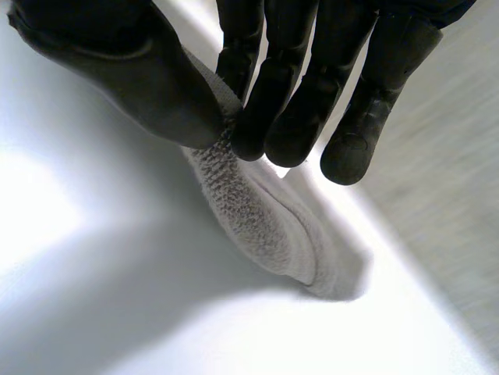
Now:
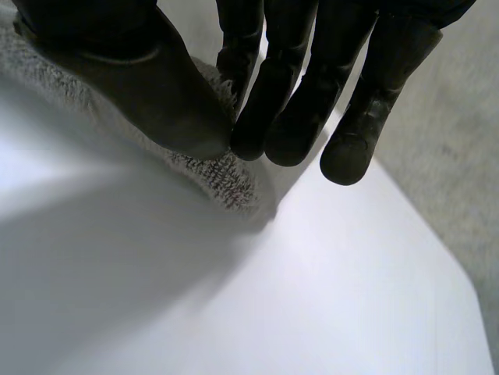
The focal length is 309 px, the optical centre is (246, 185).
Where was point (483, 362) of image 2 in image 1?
out of view
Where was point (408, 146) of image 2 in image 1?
[444, 265]
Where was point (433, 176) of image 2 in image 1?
[473, 298]
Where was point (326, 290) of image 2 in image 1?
out of view
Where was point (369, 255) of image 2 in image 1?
out of view
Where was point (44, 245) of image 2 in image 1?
out of view
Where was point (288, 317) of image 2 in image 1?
out of view
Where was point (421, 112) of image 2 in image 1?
[457, 235]
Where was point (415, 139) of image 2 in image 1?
[452, 259]
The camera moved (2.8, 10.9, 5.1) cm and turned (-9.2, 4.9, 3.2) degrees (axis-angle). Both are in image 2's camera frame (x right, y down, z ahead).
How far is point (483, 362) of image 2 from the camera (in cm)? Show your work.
Same point in image 1: out of view, so can't triangulate
Depth ≈ 39.8 cm
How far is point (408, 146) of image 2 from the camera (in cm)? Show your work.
Same point in image 1: (444, 265)
Lens distortion: small
With the camera's turn undone = (444, 265) rotated by (9.2, -4.9, -3.2) degrees = (407, 202)
Shift in y = 202 − 146 = 56 px
Pixels from centre = 202 − 185 = 17 px
Depth = (focal length × move down − pixels from centre × move ahead) ÷ shift = (309 × 10.9 − 17 × 5.1) ÷ 56 = (3368.1 − 86.7) ÷ 56 = 3281.4 ÷ 56 = 58.6 cm
